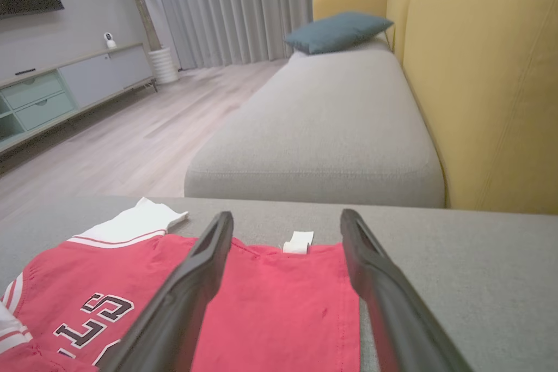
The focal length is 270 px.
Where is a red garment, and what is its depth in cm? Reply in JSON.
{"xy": [281, 326], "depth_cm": 22.7}
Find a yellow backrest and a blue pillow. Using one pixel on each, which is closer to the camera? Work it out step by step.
Yellow backrest: at (518, 48), depth ≈ 31.0 cm
Blue pillow: at (341, 30), depth ≈ 137.8 cm
Comparison: 31.0 < 137.8
Answer: yellow backrest
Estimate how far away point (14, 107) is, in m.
1.697
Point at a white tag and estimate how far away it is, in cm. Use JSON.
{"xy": [298, 244], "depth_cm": 28.7}
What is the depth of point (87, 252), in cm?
33.8
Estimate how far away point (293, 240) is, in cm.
31.5
